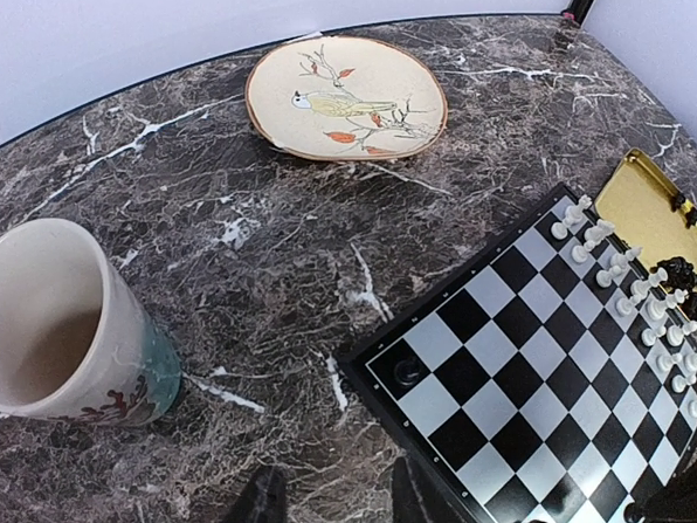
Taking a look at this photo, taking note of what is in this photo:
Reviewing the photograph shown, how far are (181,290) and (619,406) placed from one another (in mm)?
359

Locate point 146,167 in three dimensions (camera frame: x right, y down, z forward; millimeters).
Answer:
(-189, -89, 338)

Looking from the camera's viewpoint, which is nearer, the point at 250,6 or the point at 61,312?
the point at 61,312

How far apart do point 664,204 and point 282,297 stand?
0.462 m

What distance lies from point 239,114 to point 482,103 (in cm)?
27.0

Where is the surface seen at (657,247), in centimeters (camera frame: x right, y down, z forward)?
(34.4, -1.7, 35.5)

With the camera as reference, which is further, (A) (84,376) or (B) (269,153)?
(B) (269,153)

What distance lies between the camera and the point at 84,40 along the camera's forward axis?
0.329 m

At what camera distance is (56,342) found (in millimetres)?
198

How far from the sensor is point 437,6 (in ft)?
1.708

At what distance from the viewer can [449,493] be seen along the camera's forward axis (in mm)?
225

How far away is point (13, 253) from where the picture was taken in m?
0.151

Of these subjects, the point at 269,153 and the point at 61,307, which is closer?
the point at 61,307

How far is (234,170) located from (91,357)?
0.244 meters

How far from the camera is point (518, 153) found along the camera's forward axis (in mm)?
389

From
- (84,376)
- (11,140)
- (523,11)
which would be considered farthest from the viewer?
(523,11)

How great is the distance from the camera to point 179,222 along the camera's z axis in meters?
0.315

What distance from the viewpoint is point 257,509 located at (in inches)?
2.69

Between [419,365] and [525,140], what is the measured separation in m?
0.285

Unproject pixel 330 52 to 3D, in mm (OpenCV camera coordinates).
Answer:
(-18, -236, 411)

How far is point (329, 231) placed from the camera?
32.3 cm

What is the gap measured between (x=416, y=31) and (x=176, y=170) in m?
0.370

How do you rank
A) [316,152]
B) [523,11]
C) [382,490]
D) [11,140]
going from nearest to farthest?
[382,490] → [316,152] → [11,140] → [523,11]
